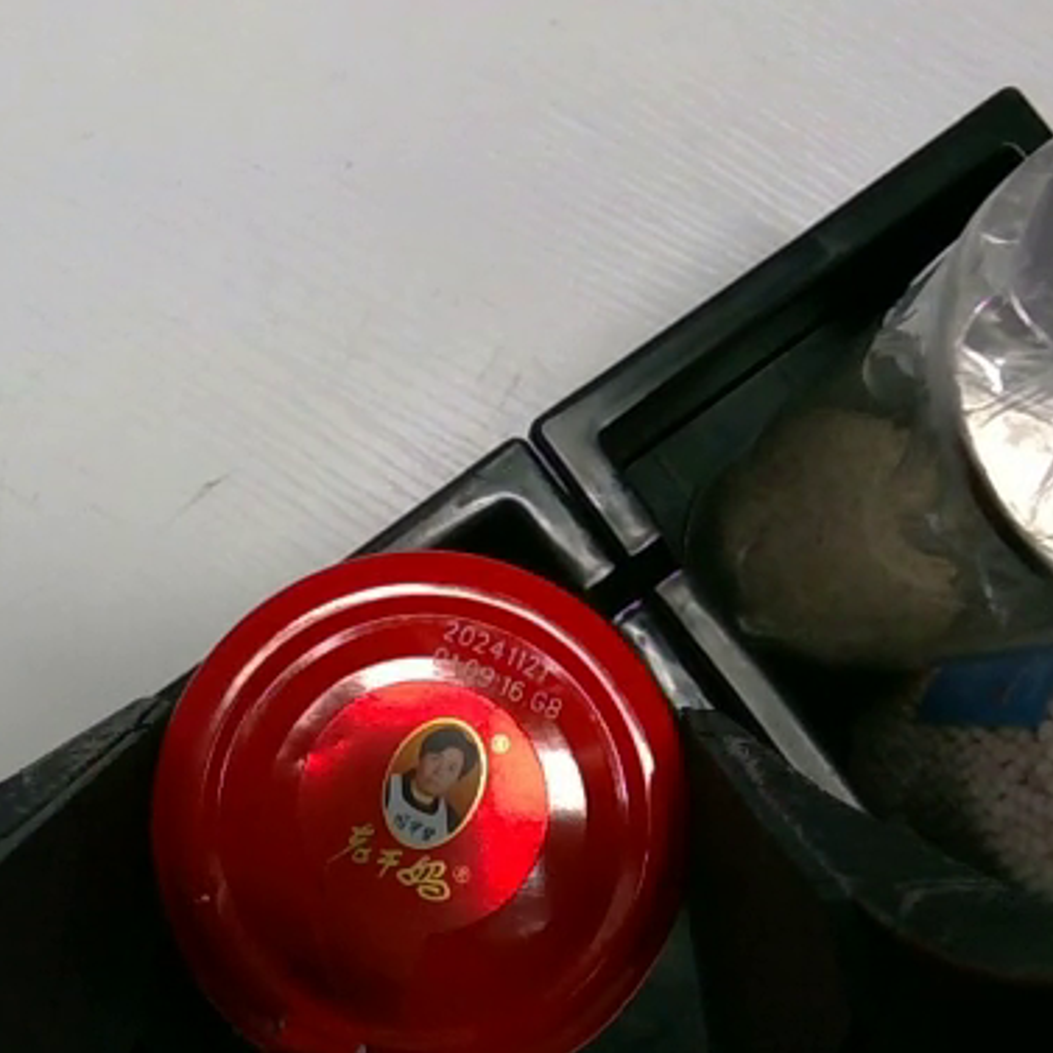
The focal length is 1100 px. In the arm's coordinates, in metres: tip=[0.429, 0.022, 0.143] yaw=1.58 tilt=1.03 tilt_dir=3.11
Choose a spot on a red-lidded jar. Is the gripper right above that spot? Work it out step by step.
Red-lidded jar: pixel (423, 847)
Going straight down, the gripper lands at: (428, 731)
Gap right in the picture ≈ -0.001 m
Gap up in the picture ≈ -0.014 m
Picture right, in the arm's axes = (cos(yaw), sin(yaw)) = (cos(1.58), sin(1.58)) = (-0.009, 1.000)
Picture up, in the arm's axes = (-sin(yaw), cos(yaw)) = (-1.000, -0.009)
Move = gap right × picture right + gap up × picture up = -0.001 × (-0.009, 1.000) + (-0.014) × (-1.000, -0.009) = (0.014, -0.001) m
New position = tip + move = (0.429, 0.022) + (0.014, -0.001) = (0.443, 0.021) m
Distance to move = √(0.014² + (-0.001)²) = 0.014 m
Lined up (within 0.02 m)? 0.014 < 0.02, so yes
